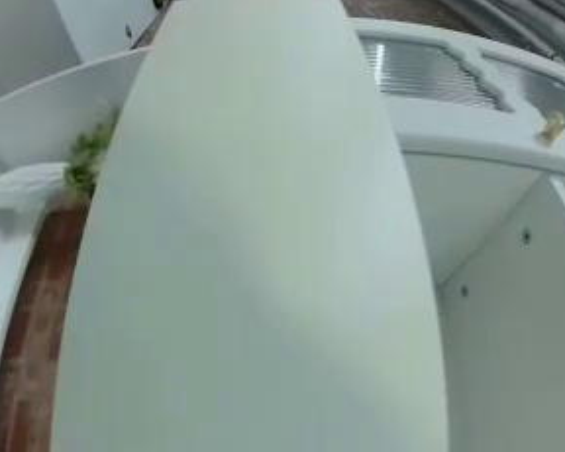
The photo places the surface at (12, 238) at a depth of 18.0 inches.
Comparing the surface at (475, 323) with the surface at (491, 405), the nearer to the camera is the surface at (491, 405).
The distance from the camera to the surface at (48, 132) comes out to 18.2 inches.
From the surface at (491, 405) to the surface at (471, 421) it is 1.9 inches.
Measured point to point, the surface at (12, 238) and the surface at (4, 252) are 1.3 inches apart.
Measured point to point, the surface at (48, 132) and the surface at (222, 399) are 24.7 inches apart.
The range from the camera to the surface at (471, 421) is 11.9 inches.
